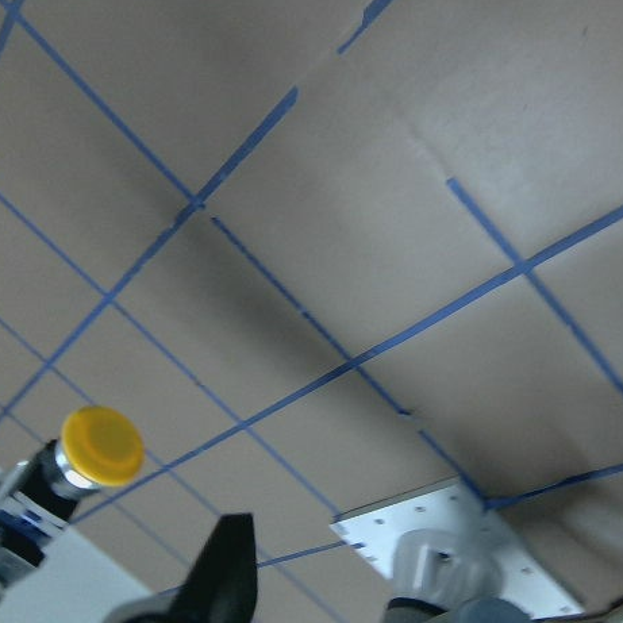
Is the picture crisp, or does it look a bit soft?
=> A bit soft and blurry
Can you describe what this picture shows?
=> A close view of a pale surface marked with a grid of blue lines, with a yellow-topped dark object at the lower left and a white plate with a clear rounded part at the bottom.
How far ahead of your fingertips is the yellow button @ column 103, row 445, counting only the way the gripper faces? Give it in cm. Tell me briefly.
=> Around 19.9 cm to go.
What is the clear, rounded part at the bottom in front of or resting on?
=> A white plate with holes
